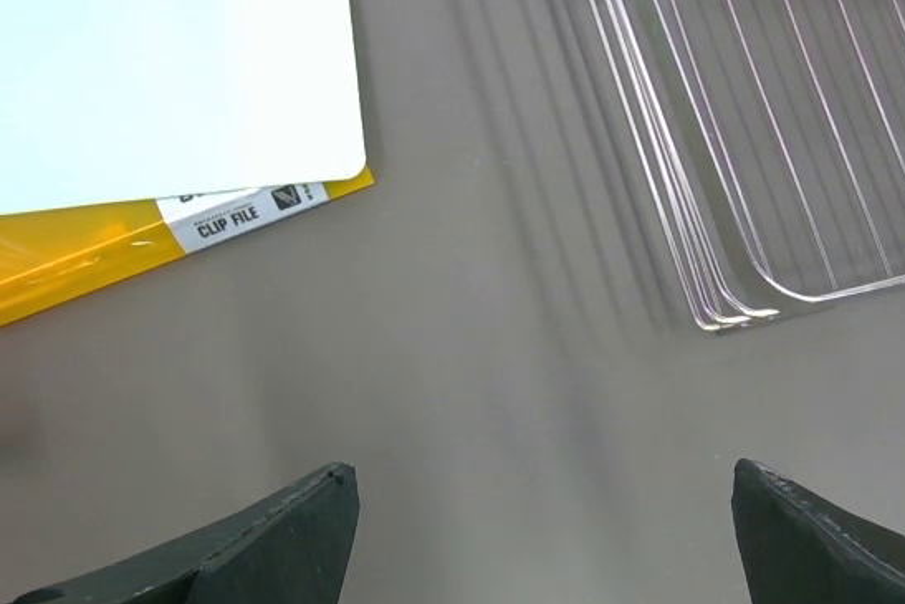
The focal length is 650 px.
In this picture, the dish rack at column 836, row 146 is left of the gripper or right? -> Easy: right.
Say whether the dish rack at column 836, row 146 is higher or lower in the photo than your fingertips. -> In the photo, the dish rack at column 836, row 146 appears higher than the fingertips.
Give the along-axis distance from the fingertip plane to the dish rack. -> Approx. 0.242 m.
